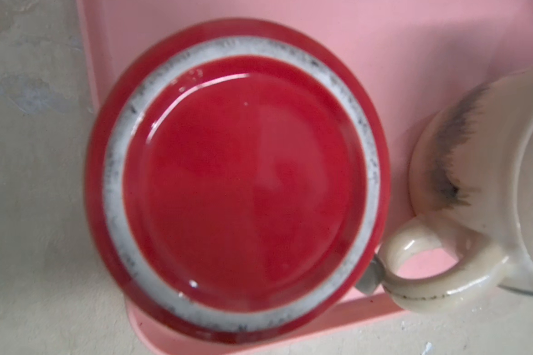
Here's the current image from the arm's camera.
Q: Width across the red mug, please. Roughly is fine.
A: Approx. 3in
Q: depth of the red mug
Roughly is fine.
A: Approx. 3in
